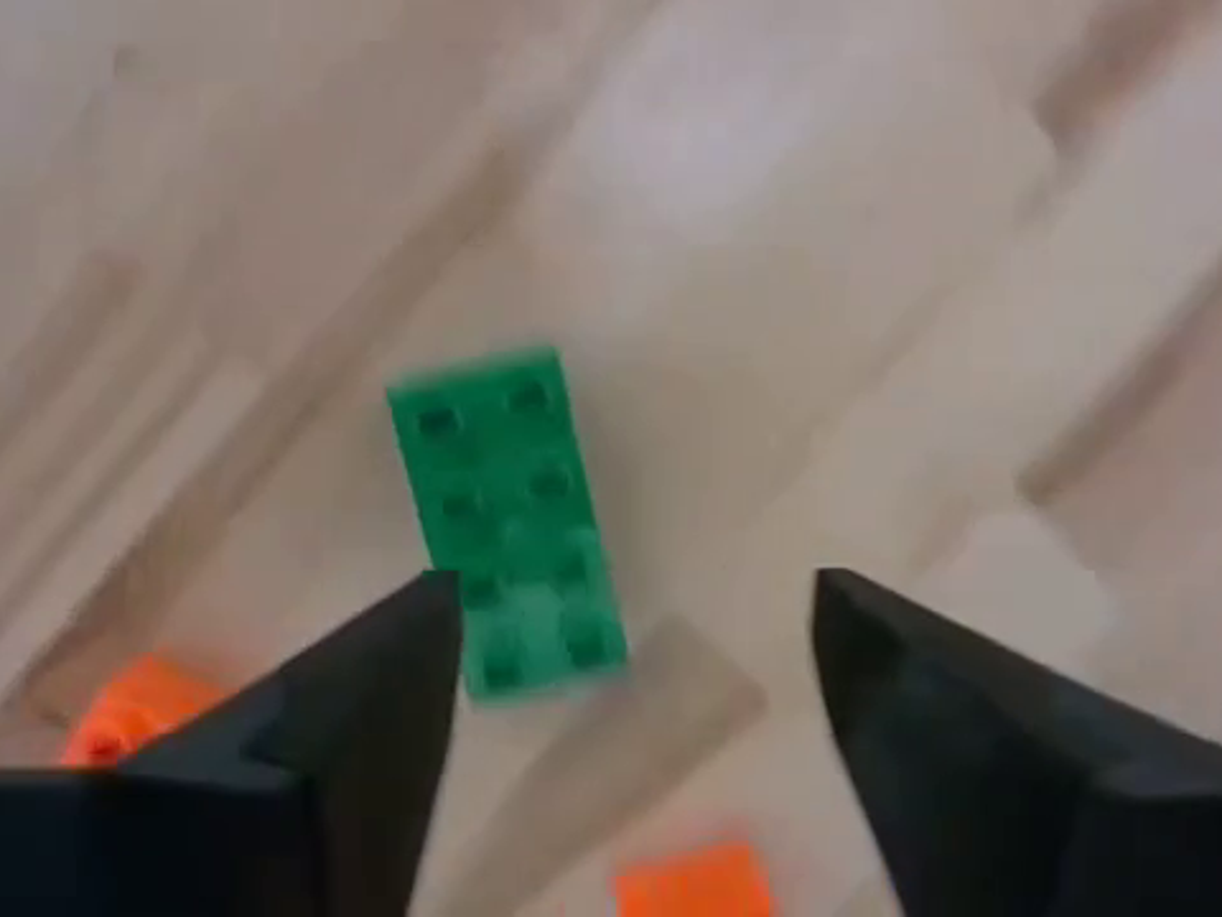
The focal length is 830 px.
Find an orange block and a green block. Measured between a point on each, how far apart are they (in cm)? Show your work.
Orange block: pixel (693, 877), depth ≈ 18.9 cm
Green block: pixel (482, 411), depth ≈ 13.9 cm
Gap across the image ≈ 11.3 cm
Depth gap = 18.9 - 13.9 = 5.0 cm
Total distance = √(gap across the image² + depth gap²) = √(11.3² + 5.0²) = 12.4 cm
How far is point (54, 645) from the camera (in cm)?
16.7
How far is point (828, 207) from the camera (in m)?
0.17
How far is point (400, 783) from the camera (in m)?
0.08
